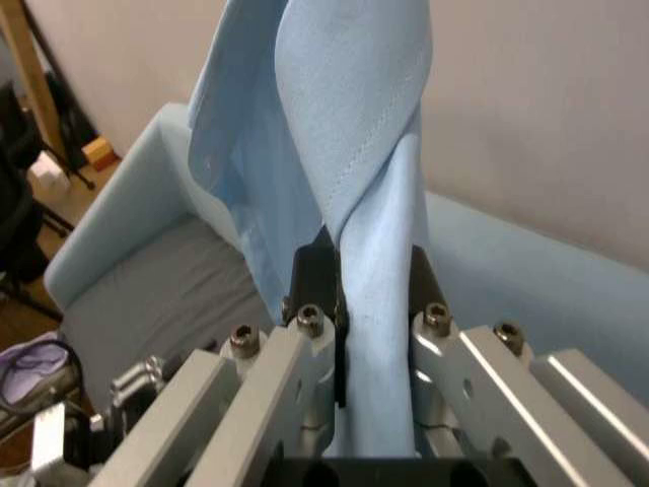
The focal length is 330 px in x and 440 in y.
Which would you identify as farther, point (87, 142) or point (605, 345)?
point (87, 142)

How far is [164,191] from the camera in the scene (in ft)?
4.784

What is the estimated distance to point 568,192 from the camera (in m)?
0.533

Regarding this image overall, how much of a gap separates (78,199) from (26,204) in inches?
46.39

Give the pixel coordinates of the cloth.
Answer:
(366, 131)

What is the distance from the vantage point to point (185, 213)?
60.20 inches

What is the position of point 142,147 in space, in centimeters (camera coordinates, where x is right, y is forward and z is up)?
(-74.6, 138.0, 29.5)

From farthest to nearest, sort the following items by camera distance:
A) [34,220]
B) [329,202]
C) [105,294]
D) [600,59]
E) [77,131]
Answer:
[77,131] > [34,220] > [105,294] > [600,59] > [329,202]

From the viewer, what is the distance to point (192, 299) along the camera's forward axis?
1.154 m

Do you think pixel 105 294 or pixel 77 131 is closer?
pixel 105 294

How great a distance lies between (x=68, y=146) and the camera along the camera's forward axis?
3.210 metres

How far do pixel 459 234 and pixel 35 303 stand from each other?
7.187ft

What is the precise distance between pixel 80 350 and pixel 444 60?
1.286m

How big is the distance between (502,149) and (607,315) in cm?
24.5

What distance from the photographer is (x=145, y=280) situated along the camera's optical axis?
1.283 m

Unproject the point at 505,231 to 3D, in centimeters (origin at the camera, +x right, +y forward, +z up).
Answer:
(33.5, 59.7, 1.4)

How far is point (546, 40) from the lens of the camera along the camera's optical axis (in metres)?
0.454

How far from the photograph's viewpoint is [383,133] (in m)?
0.111
